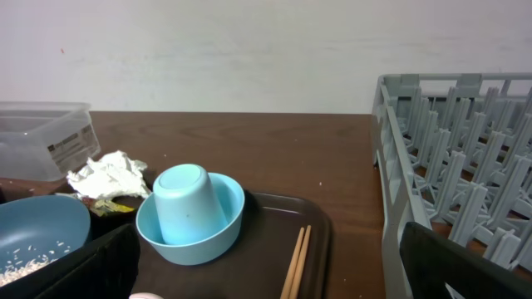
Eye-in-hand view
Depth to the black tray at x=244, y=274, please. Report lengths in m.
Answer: 0.274 m
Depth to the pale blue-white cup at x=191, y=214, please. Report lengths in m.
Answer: 0.267 m
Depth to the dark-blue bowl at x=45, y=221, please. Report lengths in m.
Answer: 0.345 m
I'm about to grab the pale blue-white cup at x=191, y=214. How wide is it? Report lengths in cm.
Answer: 6.0 cm
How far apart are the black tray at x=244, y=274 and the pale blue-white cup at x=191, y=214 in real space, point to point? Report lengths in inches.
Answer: 3.2 in
